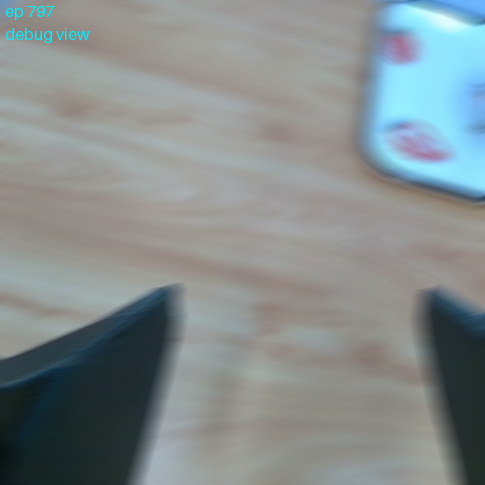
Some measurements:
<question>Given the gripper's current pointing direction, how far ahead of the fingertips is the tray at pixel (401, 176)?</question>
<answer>23.1 cm</answer>
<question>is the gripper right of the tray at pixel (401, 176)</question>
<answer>no</answer>
